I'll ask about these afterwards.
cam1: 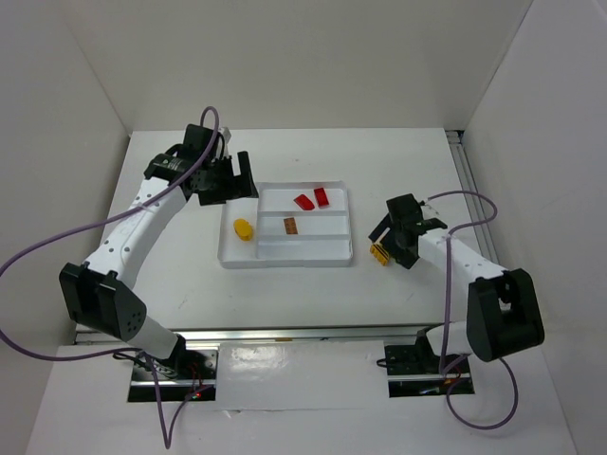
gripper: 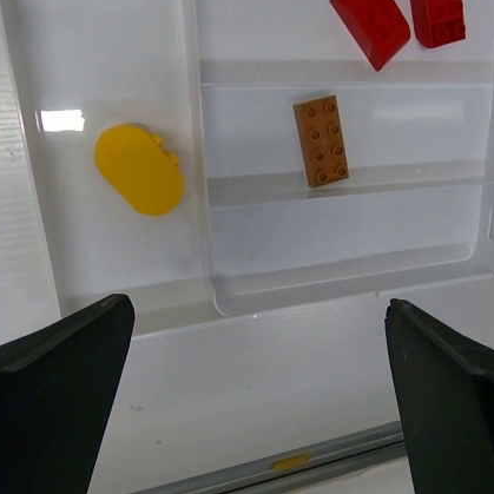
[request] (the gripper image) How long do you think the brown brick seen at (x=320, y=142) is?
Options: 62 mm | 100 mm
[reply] 62 mm
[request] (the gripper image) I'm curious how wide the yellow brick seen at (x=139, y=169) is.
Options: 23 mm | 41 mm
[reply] 41 mm
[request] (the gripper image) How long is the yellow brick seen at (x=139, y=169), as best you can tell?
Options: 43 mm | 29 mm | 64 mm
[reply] 64 mm
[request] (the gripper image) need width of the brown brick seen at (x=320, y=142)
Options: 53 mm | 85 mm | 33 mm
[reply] 33 mm
